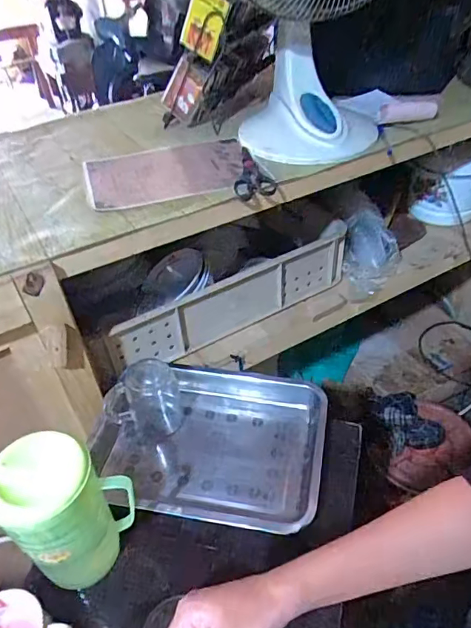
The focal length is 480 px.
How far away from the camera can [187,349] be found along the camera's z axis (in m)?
0.935

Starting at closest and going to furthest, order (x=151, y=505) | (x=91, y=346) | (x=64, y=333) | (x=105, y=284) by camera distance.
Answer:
(x=151, y=505) < (x=64, y=333) < (x=91, y=346) < (x=105, y=284)

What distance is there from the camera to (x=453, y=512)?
396 mm

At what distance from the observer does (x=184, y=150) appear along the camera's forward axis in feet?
3.005

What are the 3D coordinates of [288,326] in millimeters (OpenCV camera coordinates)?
(114, 28, 1030)

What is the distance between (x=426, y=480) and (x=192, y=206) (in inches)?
36.04

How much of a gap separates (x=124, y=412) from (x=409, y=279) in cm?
75.8

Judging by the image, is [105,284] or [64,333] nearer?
[64,333]

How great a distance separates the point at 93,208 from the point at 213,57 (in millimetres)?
460

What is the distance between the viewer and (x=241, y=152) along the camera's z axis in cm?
88.4

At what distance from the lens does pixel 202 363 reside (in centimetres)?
96.1

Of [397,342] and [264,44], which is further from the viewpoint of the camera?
[397,342]

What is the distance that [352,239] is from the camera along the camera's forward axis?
109.8 cm

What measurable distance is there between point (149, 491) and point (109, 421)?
13.5 cm

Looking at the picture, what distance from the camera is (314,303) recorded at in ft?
3.486

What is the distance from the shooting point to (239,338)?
38.84 inches

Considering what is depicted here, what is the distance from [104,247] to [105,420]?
0.914ft

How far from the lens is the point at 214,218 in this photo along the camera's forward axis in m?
0.755

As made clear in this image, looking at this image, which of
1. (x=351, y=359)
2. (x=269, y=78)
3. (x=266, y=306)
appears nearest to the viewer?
(x=266, y=306)

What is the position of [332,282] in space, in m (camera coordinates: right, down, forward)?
(0.224, -0.072, 1.097)

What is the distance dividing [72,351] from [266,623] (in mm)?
493

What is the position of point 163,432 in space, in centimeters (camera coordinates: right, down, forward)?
(-11.8, 19.4, 78.4)

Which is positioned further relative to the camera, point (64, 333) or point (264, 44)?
point (264, 44)
